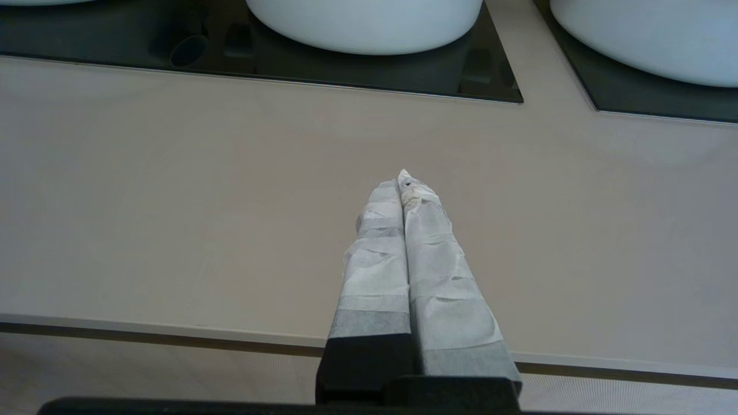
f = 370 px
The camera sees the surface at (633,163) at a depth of 342 mm.
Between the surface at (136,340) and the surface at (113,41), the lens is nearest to the surface at (136,340).
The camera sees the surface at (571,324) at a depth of 241 mm.
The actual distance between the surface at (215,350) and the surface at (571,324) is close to 224 mm.
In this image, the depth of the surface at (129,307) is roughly 230 mm.
